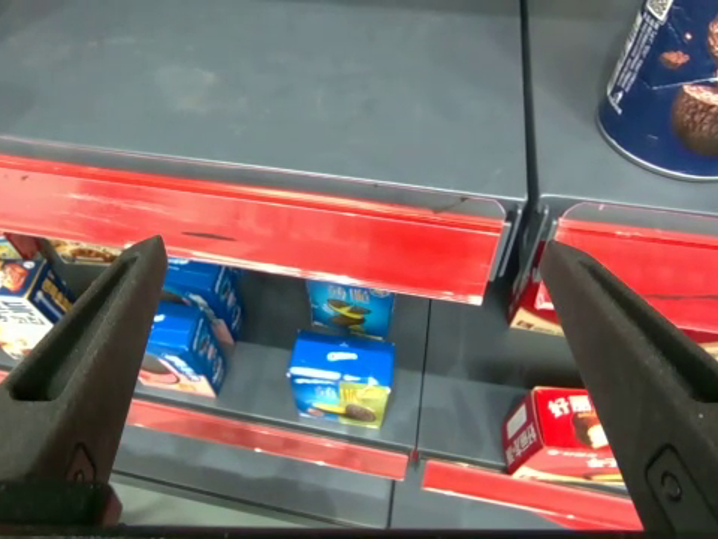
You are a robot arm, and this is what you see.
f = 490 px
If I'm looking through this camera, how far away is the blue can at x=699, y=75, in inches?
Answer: I'd estimate 6.8 in.
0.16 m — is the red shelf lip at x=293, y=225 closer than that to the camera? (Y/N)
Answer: N
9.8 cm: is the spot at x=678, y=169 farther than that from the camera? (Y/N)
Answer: Y
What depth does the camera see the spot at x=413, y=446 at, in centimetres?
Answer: It's 53.6 cm away.
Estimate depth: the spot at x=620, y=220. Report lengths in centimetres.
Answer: Maybe 19.3 cm.
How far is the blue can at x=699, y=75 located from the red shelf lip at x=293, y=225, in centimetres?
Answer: Best guess: 15.4 cm.
